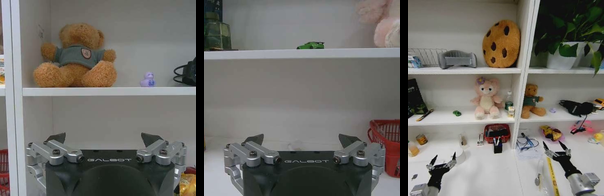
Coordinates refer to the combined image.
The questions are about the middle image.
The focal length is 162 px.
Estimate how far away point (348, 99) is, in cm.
58.6
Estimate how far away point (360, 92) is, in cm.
57.4
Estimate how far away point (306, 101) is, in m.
0.610
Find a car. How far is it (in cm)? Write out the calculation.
Location: (310, 45)
Endpoints: (300, 45), (324, 45)
Size in the image = 324 − 300 = 24 px
Physical size ≈ 6.6 cm
Depth = focal length × physical size / size in the image = 162 × 6.6 / 24 = 44.6 cm
